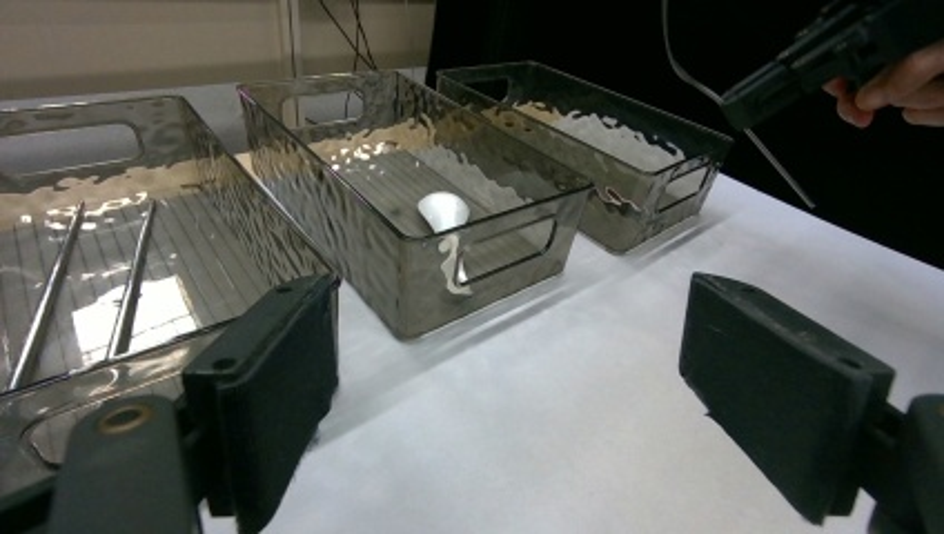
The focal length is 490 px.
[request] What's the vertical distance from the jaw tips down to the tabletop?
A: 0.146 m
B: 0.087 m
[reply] A
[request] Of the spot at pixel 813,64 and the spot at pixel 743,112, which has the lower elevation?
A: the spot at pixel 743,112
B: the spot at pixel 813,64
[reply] A
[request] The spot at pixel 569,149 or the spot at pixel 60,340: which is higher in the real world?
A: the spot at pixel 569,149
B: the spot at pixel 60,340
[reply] A
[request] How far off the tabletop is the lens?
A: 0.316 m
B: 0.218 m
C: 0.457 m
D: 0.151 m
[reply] B
